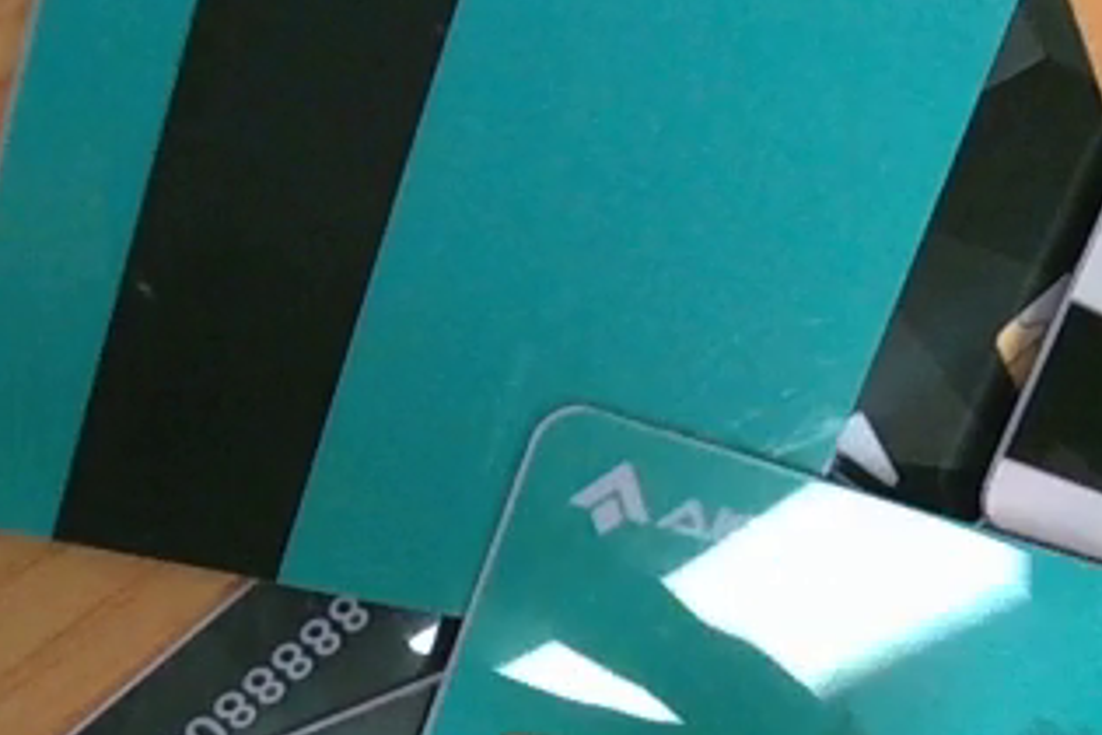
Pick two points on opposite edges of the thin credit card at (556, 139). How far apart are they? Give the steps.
Real size ~ 5.5 cm
Edges: (33, 38), (929, 212)
Size in the image = sqrt((929 - 33)**2 + (212 - 38)**2) = 913 px
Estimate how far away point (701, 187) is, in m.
0.08
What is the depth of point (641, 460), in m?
0.09
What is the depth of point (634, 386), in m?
0.09
